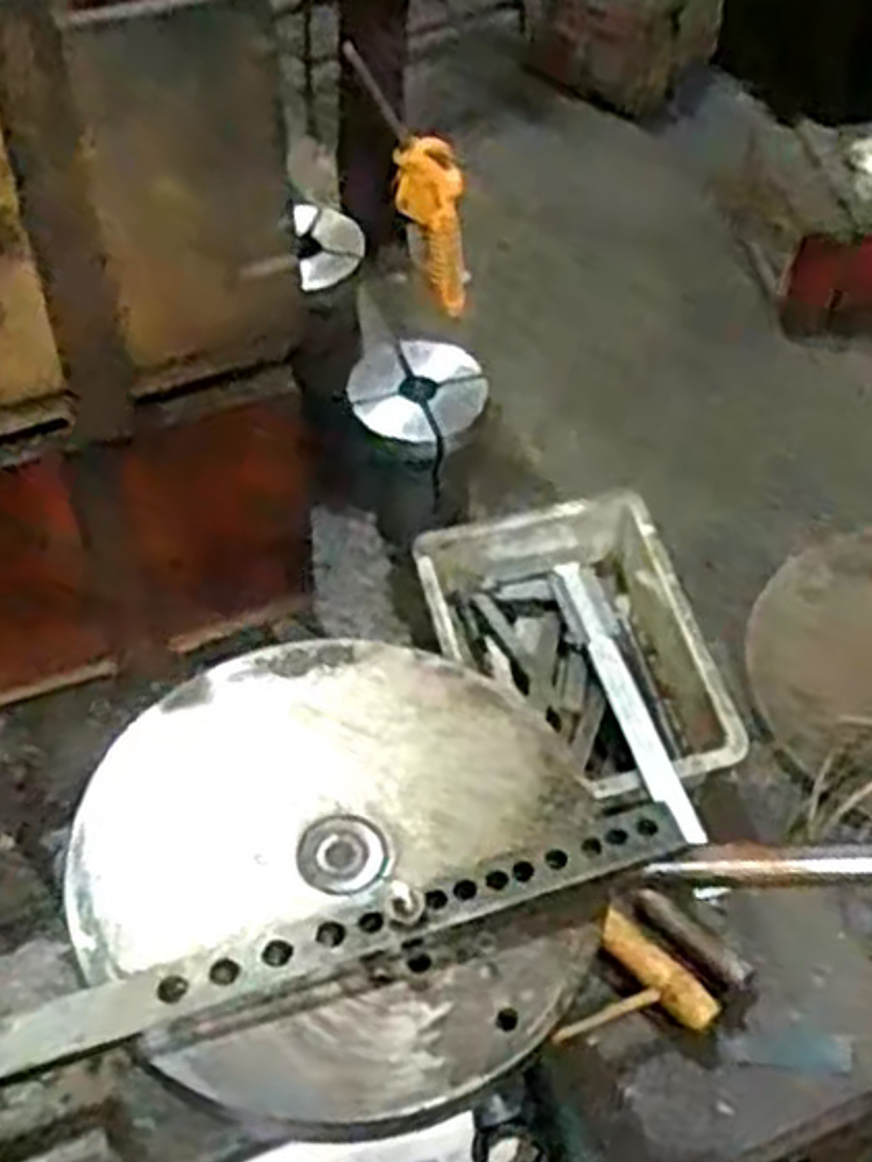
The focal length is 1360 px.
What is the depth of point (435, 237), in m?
0.863
